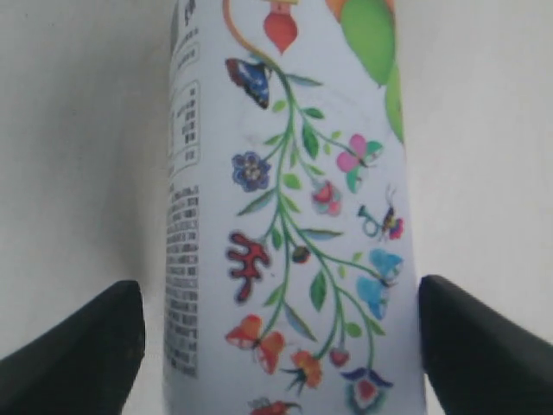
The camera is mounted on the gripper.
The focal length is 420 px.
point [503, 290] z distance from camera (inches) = 7
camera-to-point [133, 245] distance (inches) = 6
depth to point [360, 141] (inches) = 4
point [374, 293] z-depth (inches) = 4
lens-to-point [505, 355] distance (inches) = 3
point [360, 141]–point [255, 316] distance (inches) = 2
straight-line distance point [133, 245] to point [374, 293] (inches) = 3
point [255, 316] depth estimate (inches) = 3
